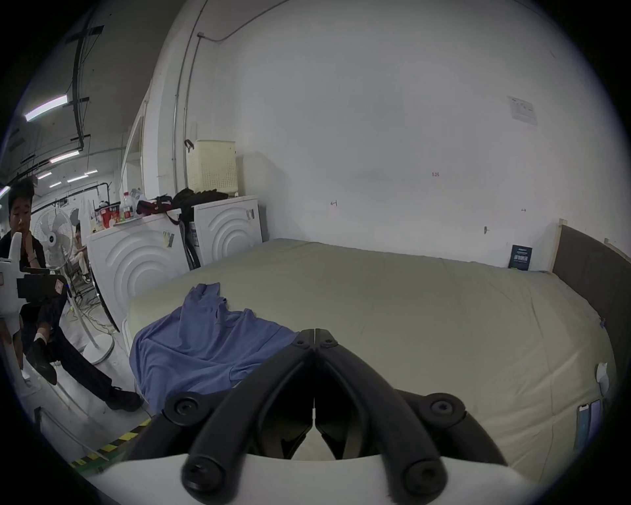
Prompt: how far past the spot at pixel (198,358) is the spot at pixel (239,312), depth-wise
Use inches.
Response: by 7.2 in

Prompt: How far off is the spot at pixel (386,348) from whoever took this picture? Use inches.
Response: That's 15.1 in.

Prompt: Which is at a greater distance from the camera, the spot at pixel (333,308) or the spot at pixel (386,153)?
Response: The spot at pixel (386,153) sits farther back.

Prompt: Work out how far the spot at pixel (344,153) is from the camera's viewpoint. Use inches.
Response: Approximately 42.0 in.

